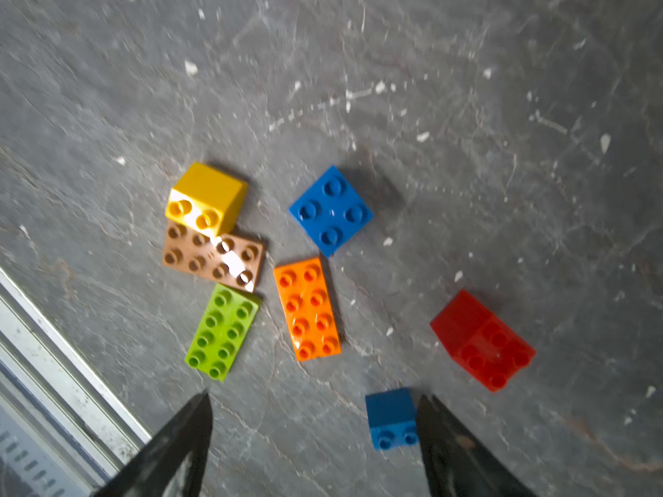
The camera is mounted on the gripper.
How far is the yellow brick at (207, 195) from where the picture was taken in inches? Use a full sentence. The camera sees the yellow brick at (207, 195) at a depth of 6 in.
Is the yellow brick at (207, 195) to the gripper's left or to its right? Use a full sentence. The yellow brick at (207, 195) lies to the gripper's left.
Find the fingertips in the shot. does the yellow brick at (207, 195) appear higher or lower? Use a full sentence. The yellow brick at (207, 195) is higher in the shot.
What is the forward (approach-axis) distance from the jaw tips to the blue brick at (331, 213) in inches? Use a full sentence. The axial distance from the jaws to the blue brick at (331, 213) is 3 in.
